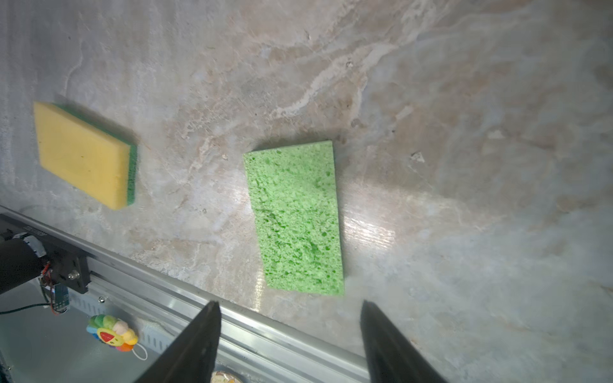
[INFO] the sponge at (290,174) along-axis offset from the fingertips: 8.7 cm.
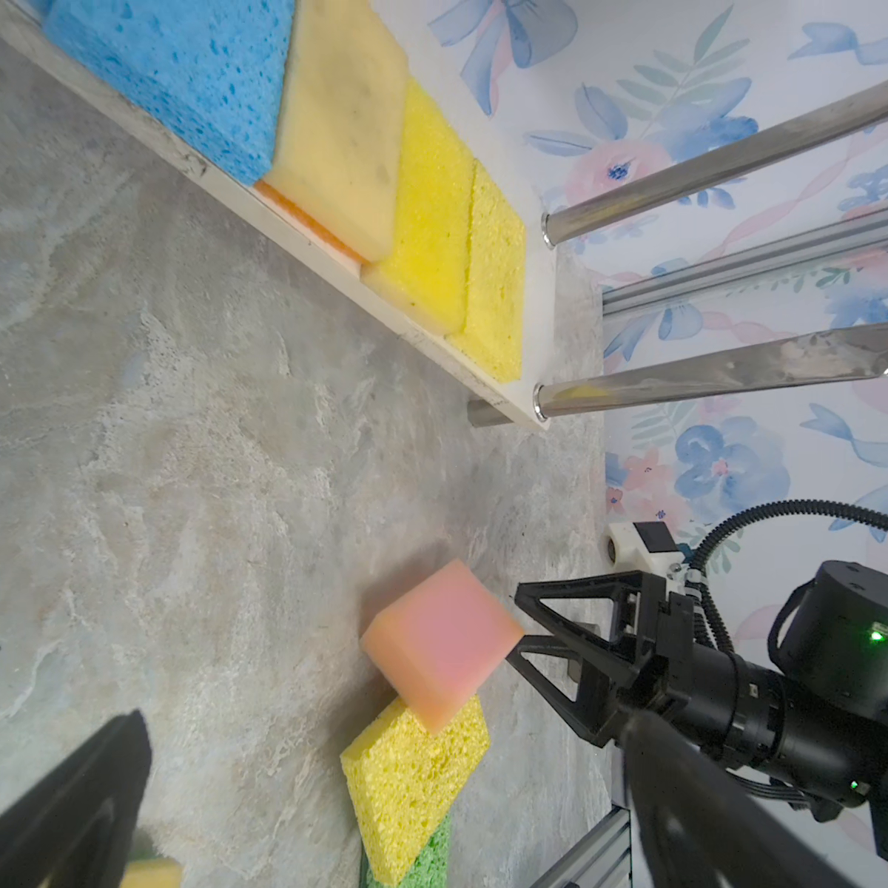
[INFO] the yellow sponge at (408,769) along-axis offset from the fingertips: 13.1 cm.
